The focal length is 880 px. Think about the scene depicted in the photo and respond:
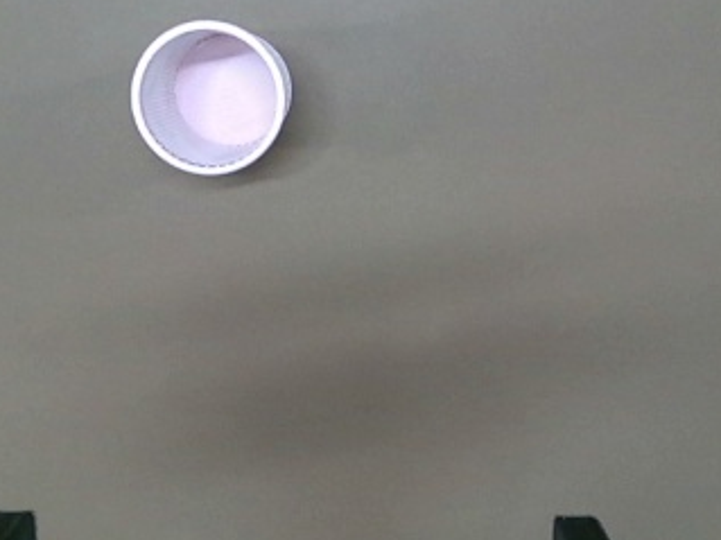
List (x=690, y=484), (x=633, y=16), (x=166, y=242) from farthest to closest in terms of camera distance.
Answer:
(x=690, y=484)
(x=166, y=242)
(x=633, y=16)

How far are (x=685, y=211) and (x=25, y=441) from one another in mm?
517

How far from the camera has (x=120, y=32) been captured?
59.4 centimetres

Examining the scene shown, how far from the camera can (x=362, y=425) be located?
2.185 feet

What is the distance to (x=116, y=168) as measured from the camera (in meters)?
0.618

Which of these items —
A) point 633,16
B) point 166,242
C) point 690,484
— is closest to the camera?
point 633,16

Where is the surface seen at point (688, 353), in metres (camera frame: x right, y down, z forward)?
(0.241, 0.061, 0.651)

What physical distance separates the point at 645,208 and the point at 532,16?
0.159 m

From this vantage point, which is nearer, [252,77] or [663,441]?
[252,77]

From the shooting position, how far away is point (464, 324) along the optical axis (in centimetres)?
64.6

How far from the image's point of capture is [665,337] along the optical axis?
2.126 ft

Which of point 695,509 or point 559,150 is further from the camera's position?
point 695,509

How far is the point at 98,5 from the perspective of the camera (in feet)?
1.933

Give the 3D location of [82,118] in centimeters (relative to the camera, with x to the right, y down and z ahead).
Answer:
(-19.6, -10.7, 60.9)

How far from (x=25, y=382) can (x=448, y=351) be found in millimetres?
316

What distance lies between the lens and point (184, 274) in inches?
25.09

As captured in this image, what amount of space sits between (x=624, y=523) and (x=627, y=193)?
25.6 cm

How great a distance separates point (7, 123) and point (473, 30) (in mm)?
333

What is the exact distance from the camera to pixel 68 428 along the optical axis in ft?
2.190

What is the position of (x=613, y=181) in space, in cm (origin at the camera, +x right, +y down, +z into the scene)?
(17.9, -6.3, 61.9)

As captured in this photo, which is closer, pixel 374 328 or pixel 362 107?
pixel 362 107

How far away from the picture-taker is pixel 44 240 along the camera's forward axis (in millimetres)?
631

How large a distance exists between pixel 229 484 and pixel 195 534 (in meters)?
0.050
